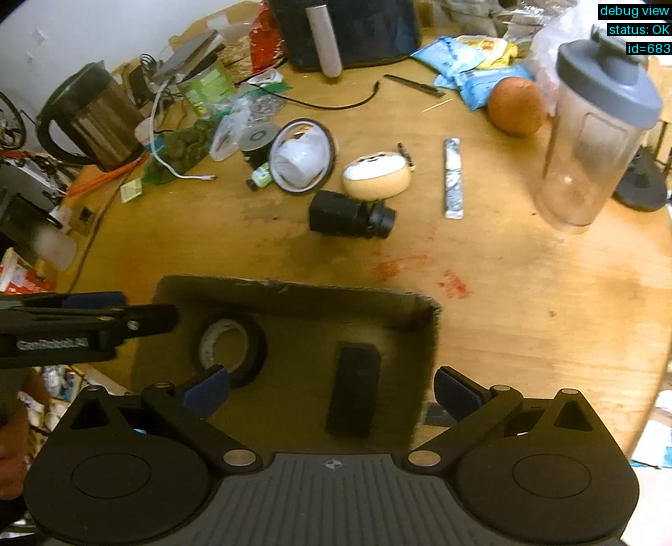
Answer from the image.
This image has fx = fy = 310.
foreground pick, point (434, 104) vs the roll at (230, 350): The roll at (230, 350).
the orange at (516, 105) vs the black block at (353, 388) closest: The black block.
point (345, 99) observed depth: 42.7 cm.
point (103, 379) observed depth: 31.8 cm.
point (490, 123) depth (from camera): 33.5 cm.
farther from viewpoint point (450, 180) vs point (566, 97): Point (450, 180).
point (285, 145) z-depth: 32.1 cm.
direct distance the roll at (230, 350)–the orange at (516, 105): 41.6 cm.
